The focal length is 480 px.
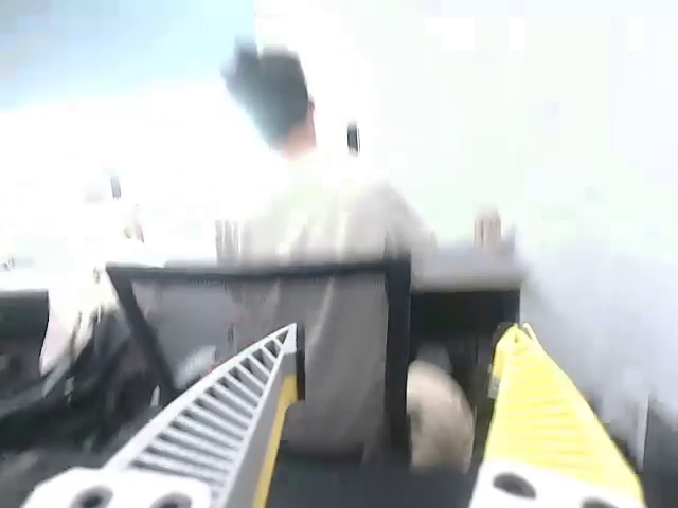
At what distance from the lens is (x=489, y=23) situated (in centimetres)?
201.8

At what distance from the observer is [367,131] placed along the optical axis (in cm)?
245.1

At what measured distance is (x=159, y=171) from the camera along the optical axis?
2.55 metres

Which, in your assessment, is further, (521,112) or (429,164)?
(429,164)

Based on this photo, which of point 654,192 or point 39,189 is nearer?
point 654,192

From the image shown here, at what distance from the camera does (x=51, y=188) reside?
8.437 feet

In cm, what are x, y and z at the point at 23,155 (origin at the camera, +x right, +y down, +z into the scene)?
(-161.5, -49.3, 257.2)

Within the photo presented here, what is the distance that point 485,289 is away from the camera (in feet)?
5.39

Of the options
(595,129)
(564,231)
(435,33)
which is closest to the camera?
(595,129)

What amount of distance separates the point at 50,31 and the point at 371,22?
1.68 metres

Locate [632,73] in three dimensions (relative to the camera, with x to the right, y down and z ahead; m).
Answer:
(0.810, -0.463, 1.280)

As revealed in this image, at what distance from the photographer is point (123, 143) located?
2552 mm

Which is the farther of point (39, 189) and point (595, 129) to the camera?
point (39, 189)

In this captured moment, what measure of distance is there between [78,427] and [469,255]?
5.091 feet

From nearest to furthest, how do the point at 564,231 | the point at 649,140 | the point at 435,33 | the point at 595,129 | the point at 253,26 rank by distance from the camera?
the point at 649,140 < the point at 595,129 < the point at 564,231 < the point at 435,33 < the point at 253,26

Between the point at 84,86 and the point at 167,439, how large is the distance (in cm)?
289.9

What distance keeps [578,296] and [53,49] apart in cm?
274.2

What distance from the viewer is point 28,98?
8.418 ft

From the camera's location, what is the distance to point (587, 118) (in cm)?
149.6

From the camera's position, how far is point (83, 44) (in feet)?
8.30

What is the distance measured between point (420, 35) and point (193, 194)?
4.499ft

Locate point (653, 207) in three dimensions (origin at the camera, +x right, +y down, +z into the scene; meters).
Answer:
(0.843, -0.103, 1.253)

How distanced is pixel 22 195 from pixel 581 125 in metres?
2.63
